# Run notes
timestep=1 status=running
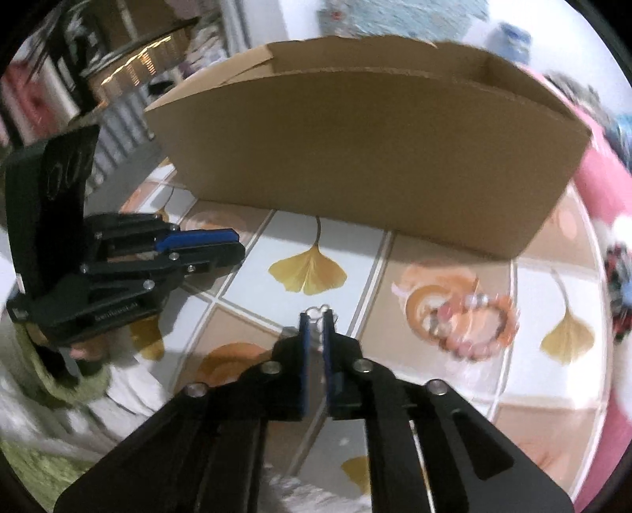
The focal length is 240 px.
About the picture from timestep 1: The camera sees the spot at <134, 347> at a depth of 15.1 cm.
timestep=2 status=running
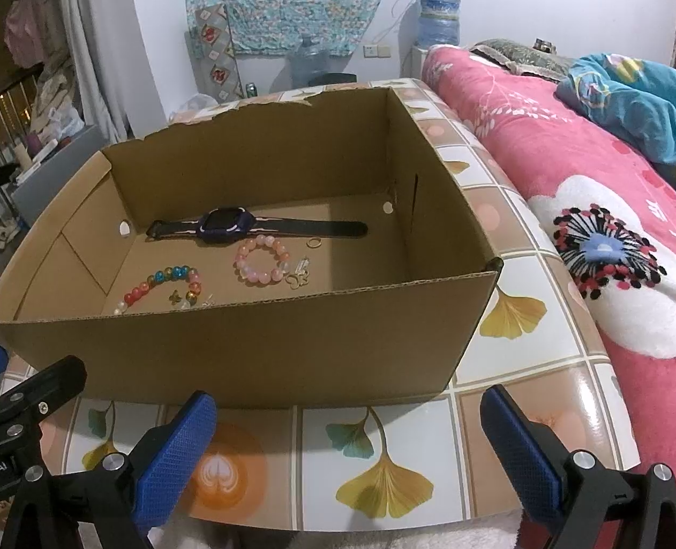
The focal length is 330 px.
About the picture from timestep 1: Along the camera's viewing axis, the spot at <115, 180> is 146.8 cm out.
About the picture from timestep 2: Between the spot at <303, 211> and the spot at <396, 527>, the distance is 27.2 cm.
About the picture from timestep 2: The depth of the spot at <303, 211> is 31.5 cm.
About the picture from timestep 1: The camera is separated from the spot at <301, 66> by 24.9 cm.
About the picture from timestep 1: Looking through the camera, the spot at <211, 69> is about 18.3 cm away.
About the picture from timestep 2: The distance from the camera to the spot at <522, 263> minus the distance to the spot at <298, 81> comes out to -160.7 cm.
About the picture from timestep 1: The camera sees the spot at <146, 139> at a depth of 175.1 cm.
